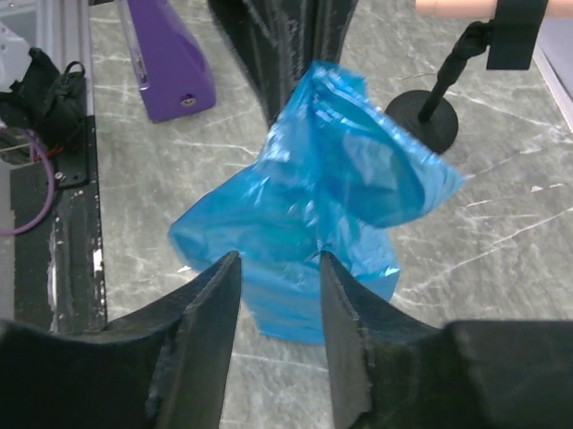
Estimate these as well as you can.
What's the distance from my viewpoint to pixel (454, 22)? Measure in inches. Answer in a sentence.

In this image, the depth of pixel (454, 22) is roughly 23.8 in.

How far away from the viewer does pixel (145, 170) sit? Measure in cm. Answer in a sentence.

Measured from the camera, pixel (145, 170) is 54.3 cm away.

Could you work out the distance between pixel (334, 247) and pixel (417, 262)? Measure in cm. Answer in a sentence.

Taking depth into account, pixel (334, 247) and pixel (417, 262) are 37.4 cm apart.

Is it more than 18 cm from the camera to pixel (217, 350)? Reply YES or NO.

NO.

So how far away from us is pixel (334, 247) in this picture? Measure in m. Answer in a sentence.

From where the picture was taken, pixel (334, 247) is about 0.148 m away.

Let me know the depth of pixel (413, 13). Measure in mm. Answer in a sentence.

The camera is separated from pixel (413, 13) by 614 mm.

